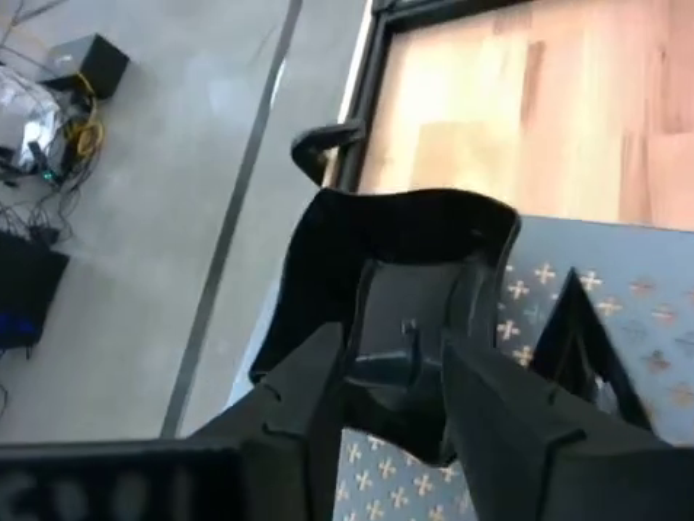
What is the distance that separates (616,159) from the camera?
33.4 cm

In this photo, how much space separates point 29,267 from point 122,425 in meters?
1.013

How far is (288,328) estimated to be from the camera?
191mm

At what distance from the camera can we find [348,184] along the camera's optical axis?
446mm

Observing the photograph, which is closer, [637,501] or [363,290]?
[637,501]

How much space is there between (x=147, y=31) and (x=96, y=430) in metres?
2.195

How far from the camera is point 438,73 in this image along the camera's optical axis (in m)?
0.448

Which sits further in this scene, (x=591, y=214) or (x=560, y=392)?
(x=591, y=214)

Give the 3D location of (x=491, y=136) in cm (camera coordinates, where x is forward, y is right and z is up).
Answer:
(39.4, 12.1, 10.4)

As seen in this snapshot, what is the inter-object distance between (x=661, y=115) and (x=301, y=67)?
1.741m

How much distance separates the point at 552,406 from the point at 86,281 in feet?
7.836

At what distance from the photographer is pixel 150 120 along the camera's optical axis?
7.712ft

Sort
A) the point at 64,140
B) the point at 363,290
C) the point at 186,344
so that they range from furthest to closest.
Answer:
the point at 64,140, the point at 186,344, the point at 363,290

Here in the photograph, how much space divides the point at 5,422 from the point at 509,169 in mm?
2471

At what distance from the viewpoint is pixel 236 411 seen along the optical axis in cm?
6.6

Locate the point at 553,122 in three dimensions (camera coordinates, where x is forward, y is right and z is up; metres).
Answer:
(0.369, 0.163, 0.108)

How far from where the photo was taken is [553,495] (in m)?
0.059

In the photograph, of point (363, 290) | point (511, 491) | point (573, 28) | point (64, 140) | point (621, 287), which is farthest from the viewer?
point (64, 140)

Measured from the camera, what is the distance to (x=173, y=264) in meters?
1.855

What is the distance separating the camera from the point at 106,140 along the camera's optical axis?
2.509 m

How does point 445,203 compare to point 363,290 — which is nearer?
point 445,203

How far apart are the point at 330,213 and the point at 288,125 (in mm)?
1691

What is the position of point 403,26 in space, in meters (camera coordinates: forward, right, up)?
(0.483, 0.059, 0.240)
